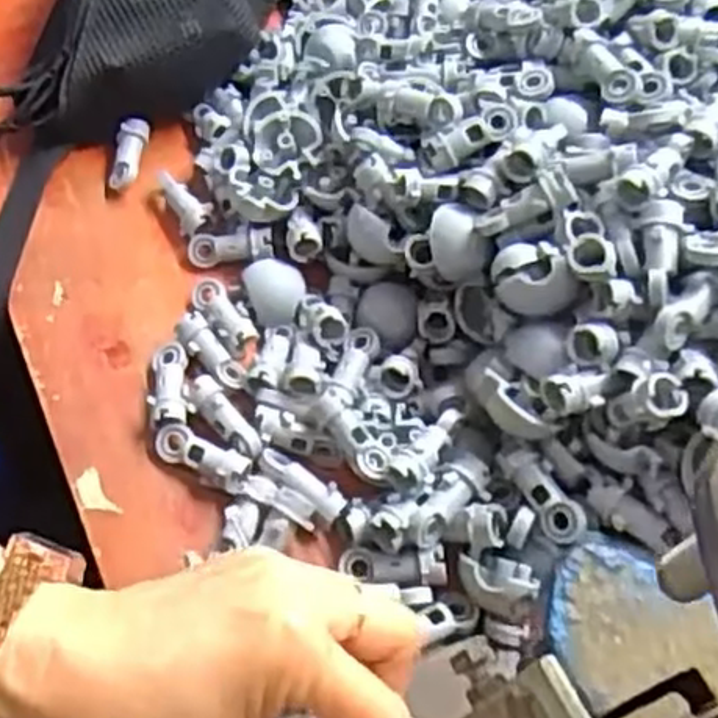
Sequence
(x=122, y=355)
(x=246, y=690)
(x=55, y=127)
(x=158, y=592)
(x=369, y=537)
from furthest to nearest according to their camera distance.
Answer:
(x=55, y=127)
(x=122, y=355)
(x=369, y=537)
(x=158, y=592)
(x=246, y=690)

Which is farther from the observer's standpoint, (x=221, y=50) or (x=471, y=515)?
(x=221, y=50)

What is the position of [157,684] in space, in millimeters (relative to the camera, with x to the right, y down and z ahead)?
(-60, 94, 295)

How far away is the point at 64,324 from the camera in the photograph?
48.3cm

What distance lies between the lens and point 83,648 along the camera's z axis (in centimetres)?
30.6

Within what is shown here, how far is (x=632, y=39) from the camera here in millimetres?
487

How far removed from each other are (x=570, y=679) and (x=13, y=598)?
19.5cm

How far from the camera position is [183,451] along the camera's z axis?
17.63 inches

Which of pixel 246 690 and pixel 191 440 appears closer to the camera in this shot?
pixel 246 690

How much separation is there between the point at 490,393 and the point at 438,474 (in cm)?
4.1

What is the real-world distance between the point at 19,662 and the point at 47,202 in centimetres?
27.8

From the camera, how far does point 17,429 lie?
1.936 feet

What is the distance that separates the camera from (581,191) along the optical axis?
17.78 inches

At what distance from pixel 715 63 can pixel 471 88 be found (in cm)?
11.5

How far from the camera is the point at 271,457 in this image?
44.8cm

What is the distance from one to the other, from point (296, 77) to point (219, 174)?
8.2 centimetres

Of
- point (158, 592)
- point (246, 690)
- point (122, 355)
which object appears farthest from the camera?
point (122, 355)

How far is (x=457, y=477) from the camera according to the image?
17.15 inches

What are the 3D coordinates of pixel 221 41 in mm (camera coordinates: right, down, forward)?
(-78, -180, 528)

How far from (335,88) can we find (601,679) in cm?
39.6

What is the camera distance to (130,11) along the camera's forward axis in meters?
0.513

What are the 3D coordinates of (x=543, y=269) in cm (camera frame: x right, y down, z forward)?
(7.8, -4.0, 43.4)

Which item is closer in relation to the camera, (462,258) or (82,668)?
(82,668)
